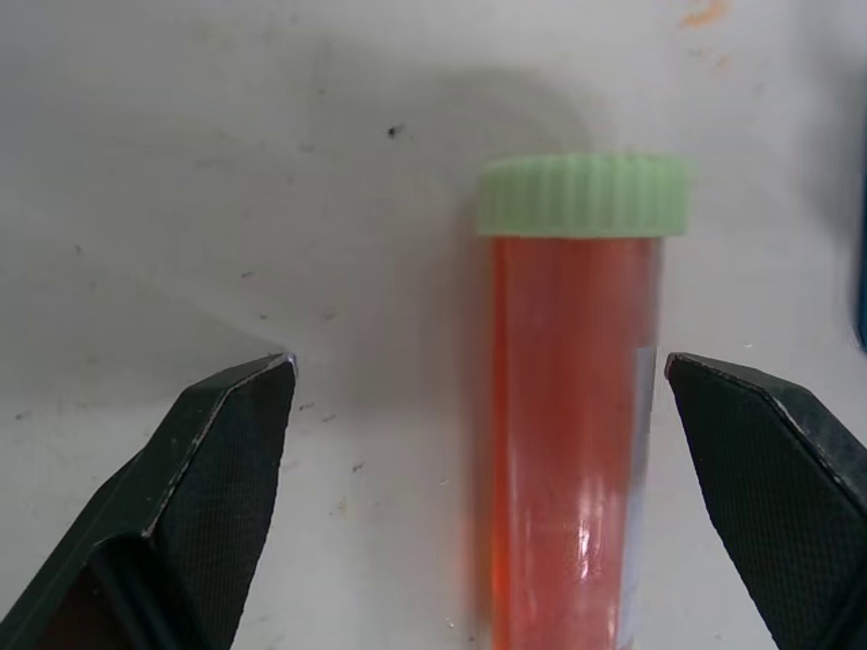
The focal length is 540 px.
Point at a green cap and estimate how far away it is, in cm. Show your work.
Pixel: (598, 195)
Opposite edges: (583, 155), (583, 237)
Size in the image = 237 - 155 = 82 px
Physical size ≈ 1.3 cm
Depth = focal length · physical size / size in the image = 540 · 1.3 / 82 = 8.6 cm
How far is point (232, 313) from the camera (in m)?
0.10
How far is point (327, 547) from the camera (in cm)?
11.3
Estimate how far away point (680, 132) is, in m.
0.11
